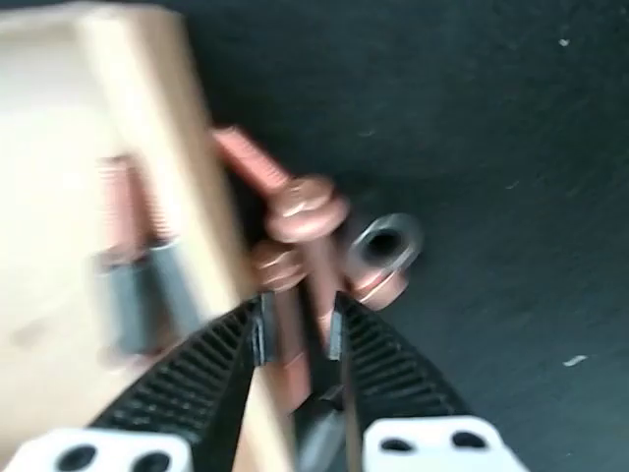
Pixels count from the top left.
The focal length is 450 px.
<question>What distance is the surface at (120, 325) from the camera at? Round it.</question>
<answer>6 inches</answer>
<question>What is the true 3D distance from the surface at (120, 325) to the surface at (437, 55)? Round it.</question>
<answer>5 inches</answer>
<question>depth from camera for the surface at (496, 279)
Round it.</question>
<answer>7 inches</answer>
